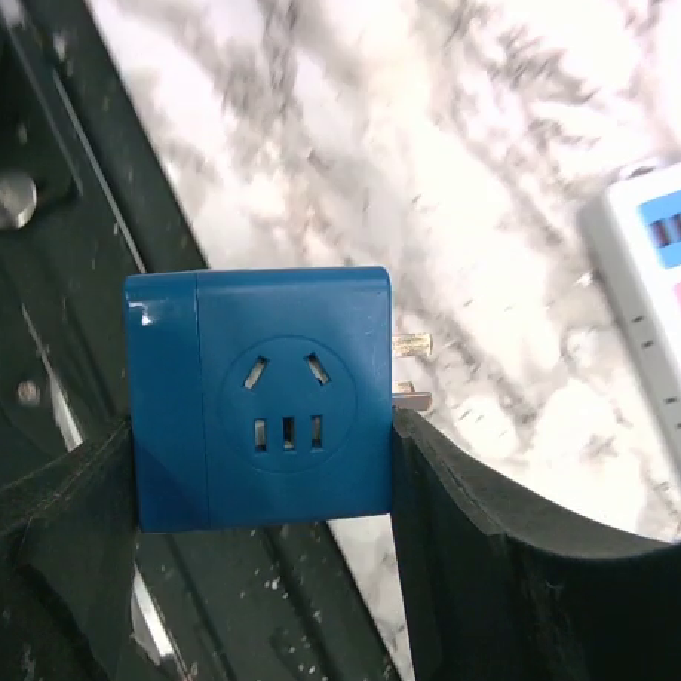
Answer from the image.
### Work out how far the white power strip is from the camera's viewpoint.
A: 10.9 in
B: 5.4 in
A

### How distant is the white power strip seen at column 677, row 233 from the dark blue cube adapter seen at column 261, row 367?
A: 20.5 in
B: 9.8 in
C: 4.7 in
B

### Estimate how far from the lens the dark blue cube adapter is.
A: 2.8 in
B: 5.0 in
B

### Teleop here, how wide is the dark blue cube adapter so I can set the jaws?
A: 2.2 in
B: 8.4 in
C: 4.3 in
D: 16.4 in
A

